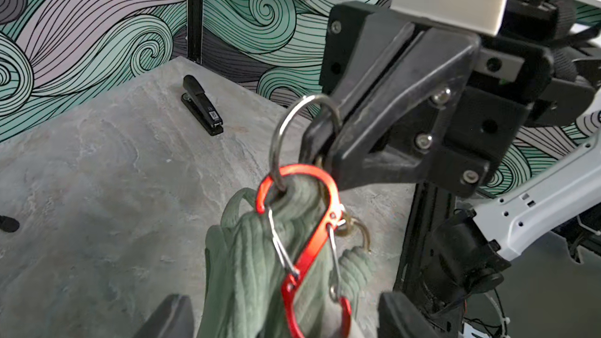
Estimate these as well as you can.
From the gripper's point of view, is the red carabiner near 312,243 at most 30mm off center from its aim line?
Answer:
Yes
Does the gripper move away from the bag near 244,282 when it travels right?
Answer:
Yes
